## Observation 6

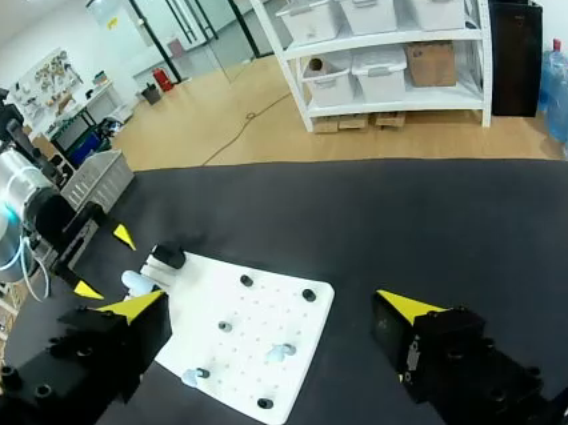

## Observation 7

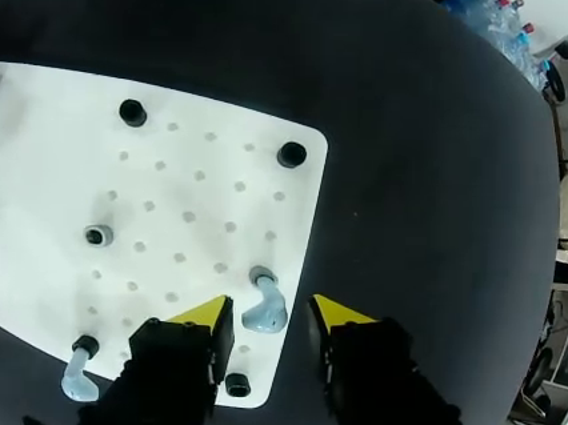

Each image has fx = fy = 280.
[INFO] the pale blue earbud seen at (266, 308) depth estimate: 10.3cm
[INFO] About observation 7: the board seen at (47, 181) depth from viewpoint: 10.6cm
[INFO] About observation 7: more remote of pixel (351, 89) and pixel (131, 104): Pixel (351, 89)
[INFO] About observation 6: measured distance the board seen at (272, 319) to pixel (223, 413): 12.1cm
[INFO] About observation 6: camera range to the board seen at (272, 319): 28.5cm
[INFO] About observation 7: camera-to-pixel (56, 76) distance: 10.5cm
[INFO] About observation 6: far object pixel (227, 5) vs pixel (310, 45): Pixel (227, 5)
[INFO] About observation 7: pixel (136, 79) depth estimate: 12.4cm
